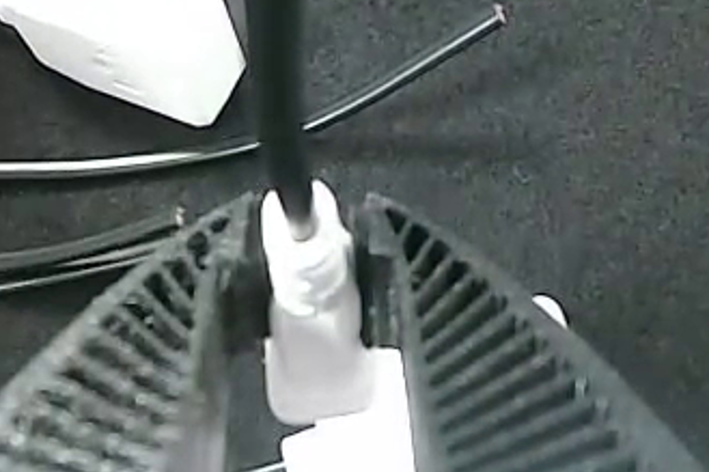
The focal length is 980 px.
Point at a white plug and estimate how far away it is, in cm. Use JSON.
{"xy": [315, 341], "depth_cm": 12.3}
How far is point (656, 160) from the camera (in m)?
0.210
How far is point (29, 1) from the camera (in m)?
0.211
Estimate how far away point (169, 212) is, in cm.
20.9
